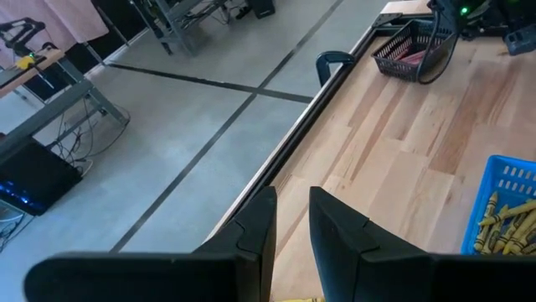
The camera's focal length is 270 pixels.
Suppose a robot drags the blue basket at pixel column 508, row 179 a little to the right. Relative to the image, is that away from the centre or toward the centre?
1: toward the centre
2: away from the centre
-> 2
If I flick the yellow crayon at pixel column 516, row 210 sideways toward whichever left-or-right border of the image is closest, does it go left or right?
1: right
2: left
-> 1
